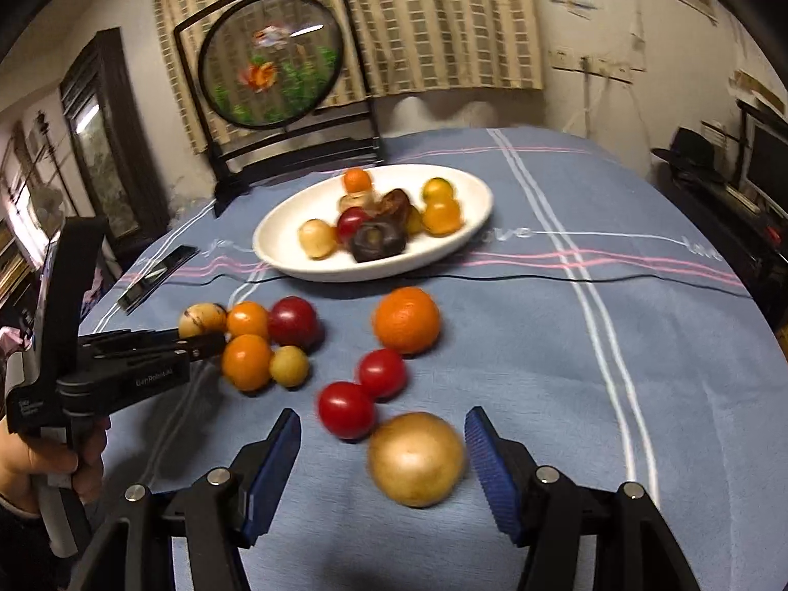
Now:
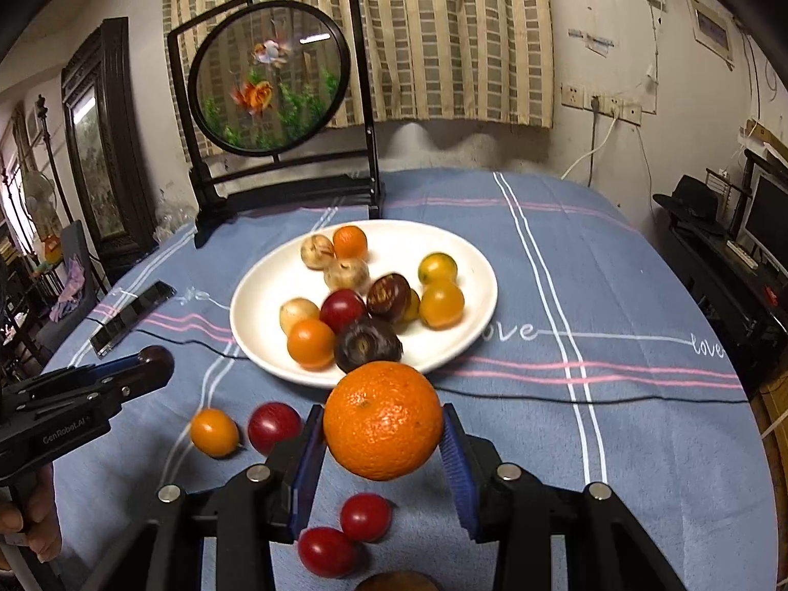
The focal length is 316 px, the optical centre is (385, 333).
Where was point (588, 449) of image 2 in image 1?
[592, 315]
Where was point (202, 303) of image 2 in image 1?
[226, 248]
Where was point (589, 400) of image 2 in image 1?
[588, 278]
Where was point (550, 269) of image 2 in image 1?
[543, 190]
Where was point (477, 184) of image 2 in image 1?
[473, 137]
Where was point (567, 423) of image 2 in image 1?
[567, 294]
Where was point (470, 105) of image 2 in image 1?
[463, 74]
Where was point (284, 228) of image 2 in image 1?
[297, 188]
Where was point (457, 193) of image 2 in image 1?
[455, 145]
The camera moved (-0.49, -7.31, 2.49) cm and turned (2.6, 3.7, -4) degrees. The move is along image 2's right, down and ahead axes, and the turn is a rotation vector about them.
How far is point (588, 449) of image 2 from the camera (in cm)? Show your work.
Same point in image 1: (592, 315)
Lens distortion: too large to triangulate
Estimated depth ≈ 17.1 cm
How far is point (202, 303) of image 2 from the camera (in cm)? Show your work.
Same point in image 1: (226, 248)
Lens distortion: too large to triangulate
Estimated depth ≈ 33.3 cm
